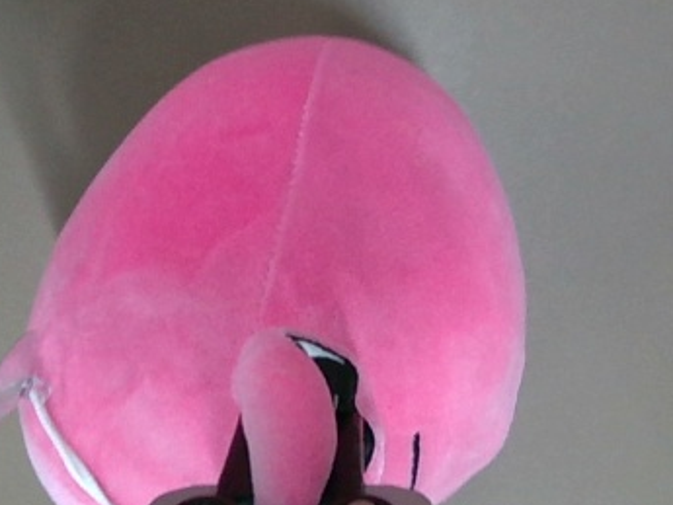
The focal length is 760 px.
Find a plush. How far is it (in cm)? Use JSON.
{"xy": [309, 194], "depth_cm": 18.6}
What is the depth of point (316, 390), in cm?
13.8
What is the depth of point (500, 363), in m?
0.196
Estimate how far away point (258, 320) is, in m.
0.163
